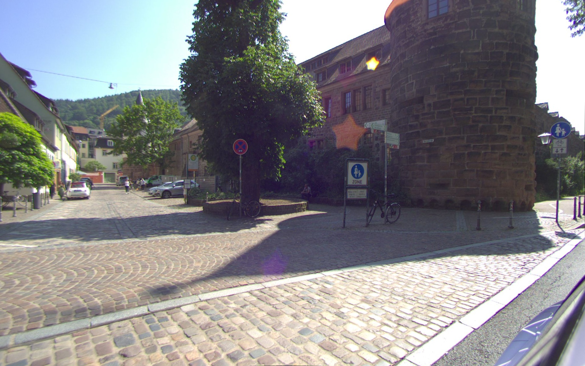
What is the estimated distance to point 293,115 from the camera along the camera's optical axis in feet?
38.1

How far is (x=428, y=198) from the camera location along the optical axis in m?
15.8

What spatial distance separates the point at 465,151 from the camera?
14831 mm

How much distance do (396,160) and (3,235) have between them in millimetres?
17275

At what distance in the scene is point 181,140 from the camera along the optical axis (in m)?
53.4

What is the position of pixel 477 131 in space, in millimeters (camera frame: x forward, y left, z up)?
(14657, -9140, 2219)

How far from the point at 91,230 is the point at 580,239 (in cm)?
1367

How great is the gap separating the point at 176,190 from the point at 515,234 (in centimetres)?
2761

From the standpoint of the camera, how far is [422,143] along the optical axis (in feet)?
52.6

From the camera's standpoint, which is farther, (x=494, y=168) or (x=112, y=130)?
(x=112, y=130)

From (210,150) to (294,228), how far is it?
6.95 meters

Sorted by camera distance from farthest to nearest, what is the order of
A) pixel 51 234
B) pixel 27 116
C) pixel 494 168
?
pixel 27 116 > pixel 494 168 > pixel 51 234

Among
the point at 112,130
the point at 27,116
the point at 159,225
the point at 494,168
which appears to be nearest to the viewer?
the point at 159,225

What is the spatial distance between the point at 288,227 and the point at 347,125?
53.0 ft

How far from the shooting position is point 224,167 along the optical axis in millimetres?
14655

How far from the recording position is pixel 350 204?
669 inches

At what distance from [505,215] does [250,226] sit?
34.6 ft

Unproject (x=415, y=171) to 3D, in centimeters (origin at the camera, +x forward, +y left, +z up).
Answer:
(1632, -686, 40)

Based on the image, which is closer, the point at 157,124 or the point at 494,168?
the point at 494,168

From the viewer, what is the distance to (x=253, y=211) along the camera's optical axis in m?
12.7

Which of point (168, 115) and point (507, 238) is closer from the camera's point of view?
point (507, 238)

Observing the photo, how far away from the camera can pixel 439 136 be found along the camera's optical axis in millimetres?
15355

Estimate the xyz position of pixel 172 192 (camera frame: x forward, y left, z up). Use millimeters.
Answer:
(29745, 11403, -1205)
